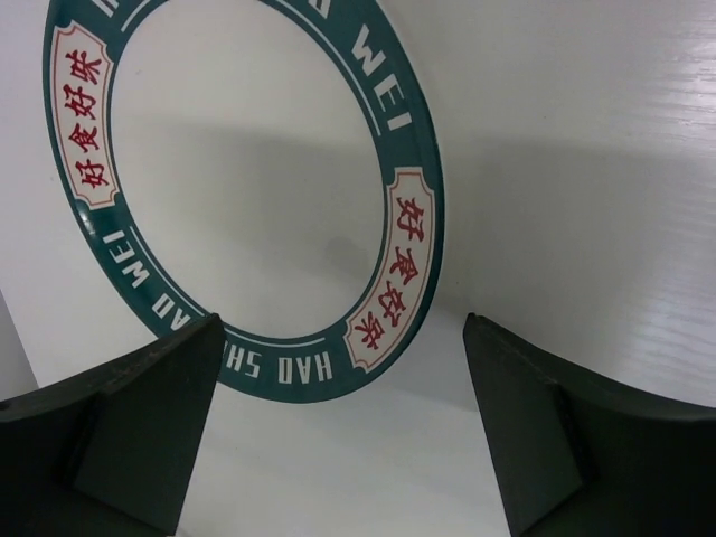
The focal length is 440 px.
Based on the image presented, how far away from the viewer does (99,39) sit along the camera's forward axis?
0.164 metres

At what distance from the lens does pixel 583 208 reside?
0.390ft

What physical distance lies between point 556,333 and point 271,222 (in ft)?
0.353

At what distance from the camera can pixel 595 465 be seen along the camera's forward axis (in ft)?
0.222

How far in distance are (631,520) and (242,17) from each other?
0.524 ft

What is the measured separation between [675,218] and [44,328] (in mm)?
379

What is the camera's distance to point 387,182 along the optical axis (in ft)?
0.449

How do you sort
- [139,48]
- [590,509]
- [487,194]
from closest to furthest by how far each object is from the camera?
[590,509] < [487,194] < [139,48]

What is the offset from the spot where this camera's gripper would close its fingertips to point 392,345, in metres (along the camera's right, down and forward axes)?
(0.017, 0.008, 0.002)

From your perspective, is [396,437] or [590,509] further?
[396,437]

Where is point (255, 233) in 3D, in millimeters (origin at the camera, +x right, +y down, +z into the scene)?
(-42, -14, 174)

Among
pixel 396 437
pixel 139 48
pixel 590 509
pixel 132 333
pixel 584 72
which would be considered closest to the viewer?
pixel 590 509

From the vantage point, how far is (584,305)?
129 mm

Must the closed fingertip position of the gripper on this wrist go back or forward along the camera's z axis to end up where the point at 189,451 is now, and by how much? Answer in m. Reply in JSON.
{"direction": "back", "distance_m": 0.030}

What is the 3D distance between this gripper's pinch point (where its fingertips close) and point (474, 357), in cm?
4.5

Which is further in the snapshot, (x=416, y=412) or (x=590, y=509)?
(x=416, y=412)

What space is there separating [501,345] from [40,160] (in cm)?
25.5

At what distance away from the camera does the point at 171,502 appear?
10.8 centimetres

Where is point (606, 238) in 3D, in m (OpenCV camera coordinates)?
(0.067, -0.008, 0.119)

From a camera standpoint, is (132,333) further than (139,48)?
Yes

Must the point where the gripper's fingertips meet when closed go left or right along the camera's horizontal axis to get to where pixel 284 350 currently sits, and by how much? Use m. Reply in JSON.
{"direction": "left", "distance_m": 0.027}

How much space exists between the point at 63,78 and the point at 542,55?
180 mm

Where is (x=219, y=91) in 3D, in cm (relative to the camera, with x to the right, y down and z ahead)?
(-5.1, -6.3, 15.5)

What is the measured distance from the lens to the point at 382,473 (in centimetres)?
20.3

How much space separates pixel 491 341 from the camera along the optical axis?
4.69 inches

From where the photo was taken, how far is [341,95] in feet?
0.439

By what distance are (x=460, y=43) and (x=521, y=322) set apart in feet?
0.279
